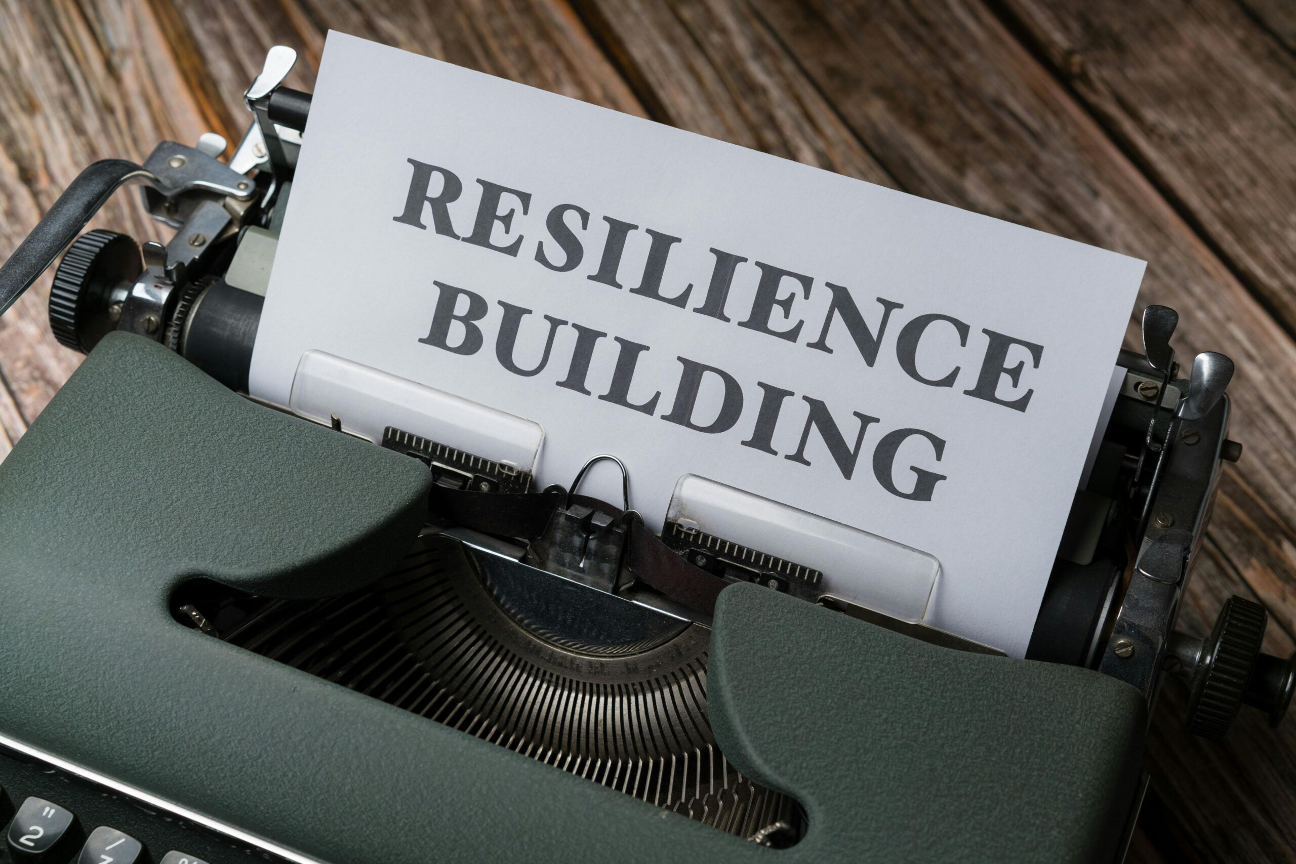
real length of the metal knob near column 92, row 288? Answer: 1.3 in
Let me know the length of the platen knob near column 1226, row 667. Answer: 1.4 in
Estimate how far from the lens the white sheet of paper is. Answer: 18.6 in
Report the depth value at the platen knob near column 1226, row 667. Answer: 18.3 in
